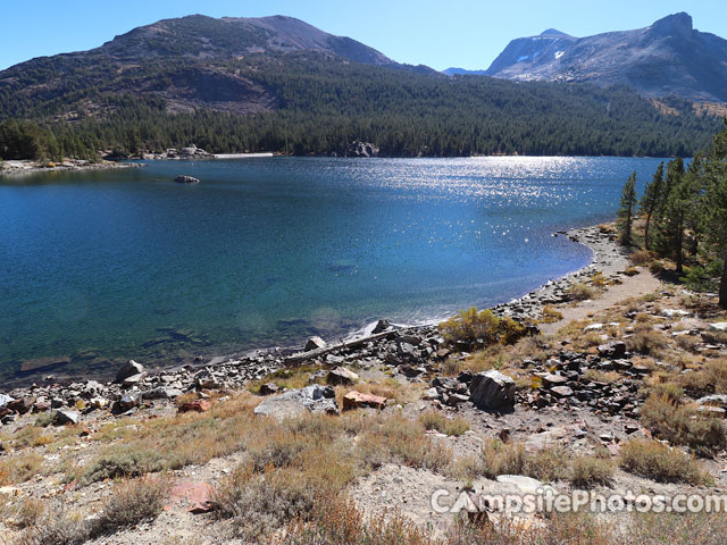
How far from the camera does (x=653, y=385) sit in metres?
12.6

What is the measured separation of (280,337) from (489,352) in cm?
1247

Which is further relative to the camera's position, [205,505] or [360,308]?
[360,308]

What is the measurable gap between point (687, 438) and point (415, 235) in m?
44.8

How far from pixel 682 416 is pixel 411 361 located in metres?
11.0

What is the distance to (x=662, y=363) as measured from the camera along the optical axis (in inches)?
560

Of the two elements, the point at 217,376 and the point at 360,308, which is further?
the point at 360,308

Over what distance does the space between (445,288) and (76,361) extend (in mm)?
26483

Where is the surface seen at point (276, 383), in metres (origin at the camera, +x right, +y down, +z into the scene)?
(-3.91, 4.95, 17.25)

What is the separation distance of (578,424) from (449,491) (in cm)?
572

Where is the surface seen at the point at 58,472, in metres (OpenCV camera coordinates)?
(-7.27, 4.77, 8.97)

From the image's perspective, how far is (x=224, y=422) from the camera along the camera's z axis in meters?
11.8

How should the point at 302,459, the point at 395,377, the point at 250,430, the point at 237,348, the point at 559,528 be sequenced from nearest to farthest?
the point at 559,528
the point at 302,459
the point at 250,430
the point at 395,377
the point at 237,348

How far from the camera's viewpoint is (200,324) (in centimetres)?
2533

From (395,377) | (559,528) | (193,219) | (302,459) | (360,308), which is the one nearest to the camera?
(559,528)

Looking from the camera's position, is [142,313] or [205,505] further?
[142,313]

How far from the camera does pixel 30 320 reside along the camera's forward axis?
2431 centimetres

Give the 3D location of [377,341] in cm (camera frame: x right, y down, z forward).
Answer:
(78, 401, 2274)

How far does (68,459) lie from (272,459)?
6.29 m

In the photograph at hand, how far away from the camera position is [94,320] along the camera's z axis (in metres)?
25.0

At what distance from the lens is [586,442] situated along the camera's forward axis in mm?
9978

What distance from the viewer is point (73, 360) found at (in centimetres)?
2074

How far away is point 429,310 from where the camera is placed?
29218 millimetres
